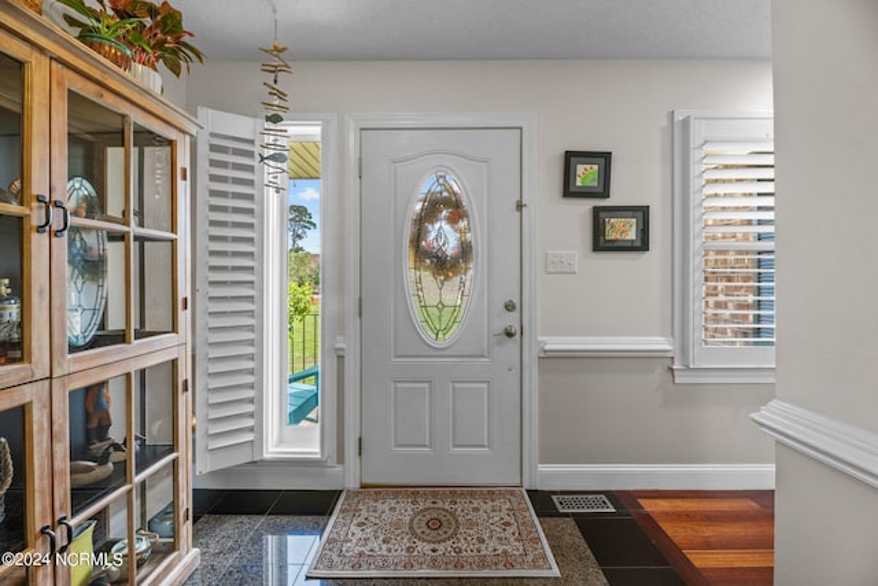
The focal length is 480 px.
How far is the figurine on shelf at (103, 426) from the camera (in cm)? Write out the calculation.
Edge pixels: (92, 385), (112, 461)
Real span ≈ 24.6 cm
Apparent span = sqrt((112 - 92)^2 + (461 - 385)^2) = 79 px
Distance from the camera = focal length * real span / apparent span = 480 * 24.6 / 79 = 149.5 cm
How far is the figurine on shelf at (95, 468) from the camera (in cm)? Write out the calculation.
Edge pixels: (69, 481), (113, 462)
Real span ≈ 14.2 cm
Apparent span = sqrt((113 - 69)^2 + (481 - 462)^2) = 48 px
Distance from the camera = focal length * real span / apparent span = 480 * 14.2 / 48 = 142.0 cm
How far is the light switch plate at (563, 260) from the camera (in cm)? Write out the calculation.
Edge pixels: (545, 262), (578, 262)
Real span ≈ 19.0 cm
Apparent span = 578 - 545 = 33 px
Distance from the camera = focal length * real span / apparent span = 480 * 19.0 / 33 = 276.4 cm
